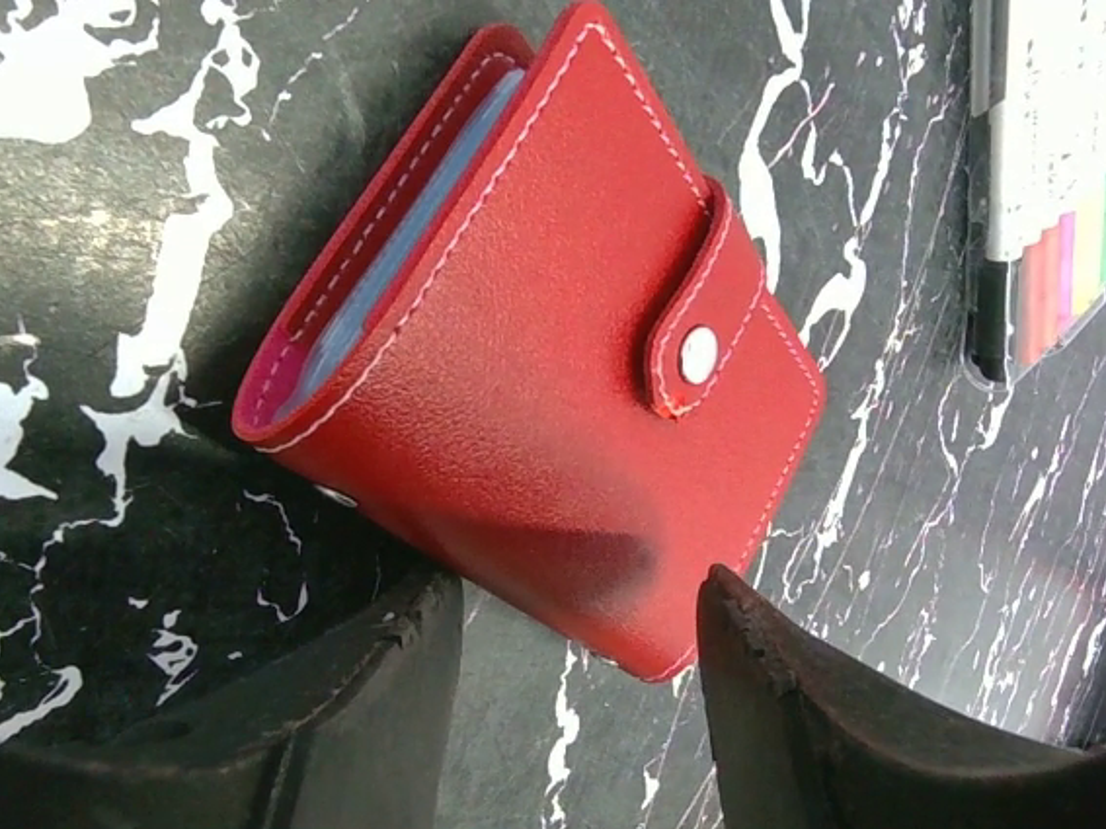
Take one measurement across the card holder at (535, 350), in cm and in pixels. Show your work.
True span ≈ 7.4 cm
Edge pixels: (441, 560), (689, 154)
Span in pixels = √((689 − 441)² + (560 − 154)²) = 476 px
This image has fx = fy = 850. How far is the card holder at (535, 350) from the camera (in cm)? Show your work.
Distance = focal length × true span ÷ span in pixels = 850 × 7.4 ÷ 476 = 13.2 cm
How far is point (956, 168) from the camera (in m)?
0.241
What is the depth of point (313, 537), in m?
0.131
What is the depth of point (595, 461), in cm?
13.7
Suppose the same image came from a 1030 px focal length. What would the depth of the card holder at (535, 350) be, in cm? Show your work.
Distance = focal length × true span ÷ span in pixels = 1030 × 7.4 ÷ 476 = 16.0 cm
